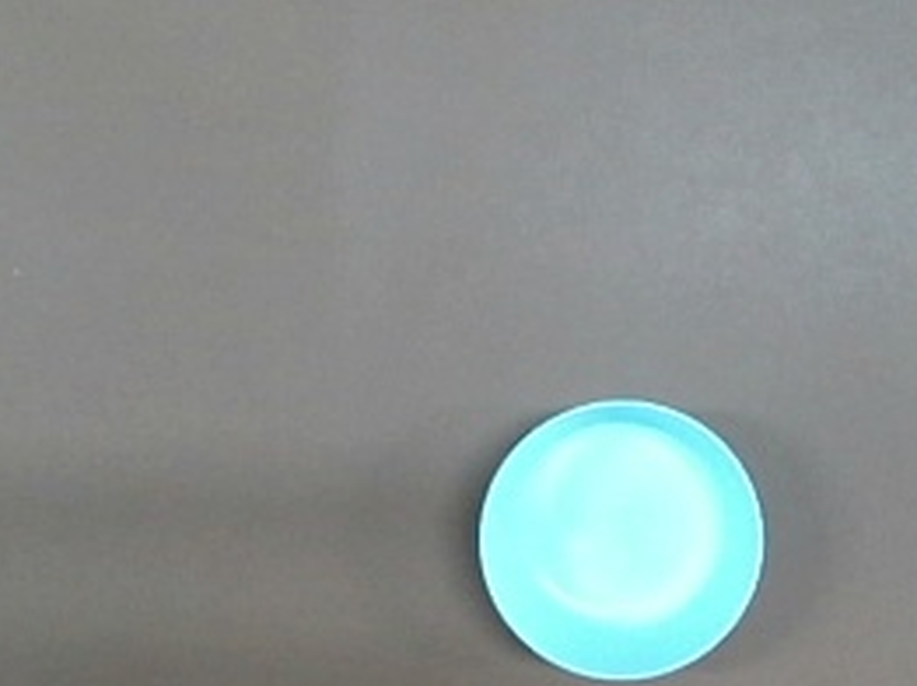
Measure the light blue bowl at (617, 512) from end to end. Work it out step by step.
Real span ≈ 12.2 cm
Opposite edges: (481, 539), (761, 539)
Span in pixels = 761 - 481 = 280 px
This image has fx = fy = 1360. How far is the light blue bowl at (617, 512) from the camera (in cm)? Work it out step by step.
Depth = focal length * real span / span in pixels = 1360 * 12.2 / 280 = 59.3 cm
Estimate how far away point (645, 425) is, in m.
0.597
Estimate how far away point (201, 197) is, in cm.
60.5
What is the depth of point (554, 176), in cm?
60.2
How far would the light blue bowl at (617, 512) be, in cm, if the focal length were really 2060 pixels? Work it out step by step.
Depth = focal length * real span / span in pixels = 2060 * 12.2 / 280 = 89.8 cm
